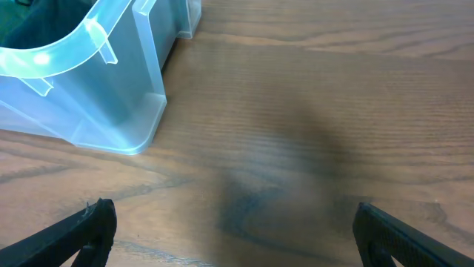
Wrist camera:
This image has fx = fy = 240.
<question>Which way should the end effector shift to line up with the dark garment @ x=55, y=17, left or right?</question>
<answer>left</answer>
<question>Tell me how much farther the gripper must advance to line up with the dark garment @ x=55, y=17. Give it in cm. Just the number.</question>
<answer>15.1</answer>
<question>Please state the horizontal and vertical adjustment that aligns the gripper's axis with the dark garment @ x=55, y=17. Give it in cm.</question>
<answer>15.4 left, 7.6 up</answer>
